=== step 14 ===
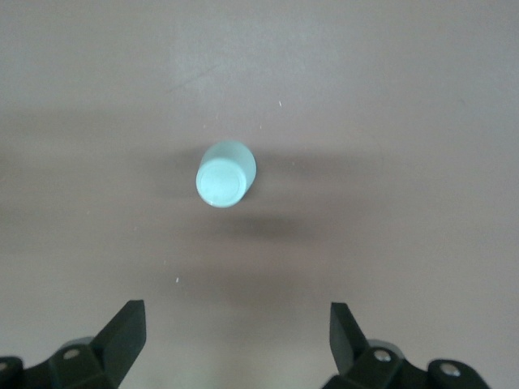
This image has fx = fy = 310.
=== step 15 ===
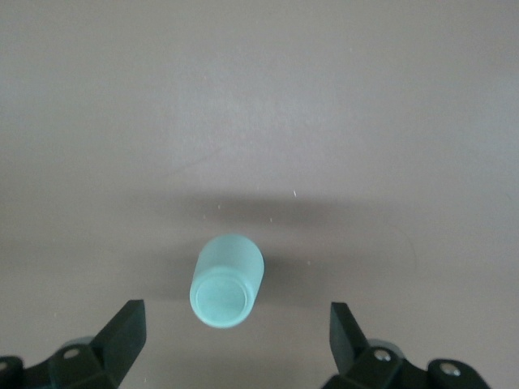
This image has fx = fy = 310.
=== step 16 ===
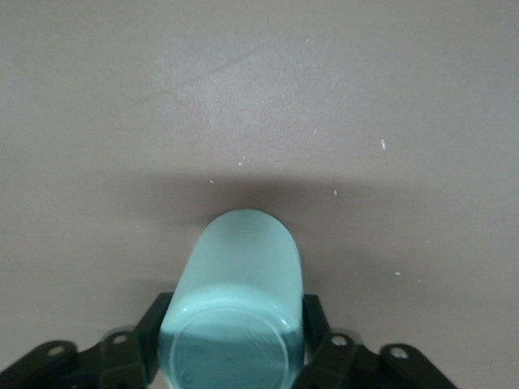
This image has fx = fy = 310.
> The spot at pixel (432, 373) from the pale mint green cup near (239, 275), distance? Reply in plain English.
Measured point to point, the spot at pixel (432, 373) and the pale mint green cup near (239, 275) are 72 mm apart.
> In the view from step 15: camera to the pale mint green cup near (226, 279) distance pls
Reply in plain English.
Looking through the camera, the pale mint green cup near (226, 279) is about 265 mm away.
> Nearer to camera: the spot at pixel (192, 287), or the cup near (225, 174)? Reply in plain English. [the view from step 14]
Measured from the camera, the closer of the spot at pixel (192, 287) and the cup near (225, 174) is the cup near (225, 174).
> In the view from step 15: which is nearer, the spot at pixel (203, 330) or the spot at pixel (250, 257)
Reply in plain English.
Out of the spot at pixel (203, 330) and the spot at pixel (250, 257), closest to the camera is the spot at pixel (250, 257).
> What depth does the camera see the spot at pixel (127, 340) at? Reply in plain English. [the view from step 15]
The distance between the camera and the spot at pixel (127, 340) comes out to 130 mm.
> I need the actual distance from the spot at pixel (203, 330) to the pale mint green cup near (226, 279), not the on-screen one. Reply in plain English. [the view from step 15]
A straight line from the spot at pixel (203, 330) to the pale mint green cup near (226, 279) would be 134 mm long.
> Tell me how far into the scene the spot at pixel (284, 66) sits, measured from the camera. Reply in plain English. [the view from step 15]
The distance between the lens and the spot at pixel (284, 66) is 328 mm.
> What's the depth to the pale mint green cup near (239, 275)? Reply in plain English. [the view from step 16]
The pale mint green cup near (239, 275) lies at roughly 125 mm from the camera.
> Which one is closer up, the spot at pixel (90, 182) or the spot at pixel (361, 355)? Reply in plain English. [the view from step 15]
The spot at pixel (90, 182) and the spot at pixel (361, 355) differ in depth, and the closer of them is the spot at pixel (361, 355).
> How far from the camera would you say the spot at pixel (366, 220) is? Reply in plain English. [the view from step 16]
The spot at pixel (366, 220) has a depth from the camera of 189 mm.
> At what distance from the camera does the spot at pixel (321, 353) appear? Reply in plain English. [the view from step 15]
Seen from the camera, the spot at pixel (321, 353) lies at a depth of 365 mm.
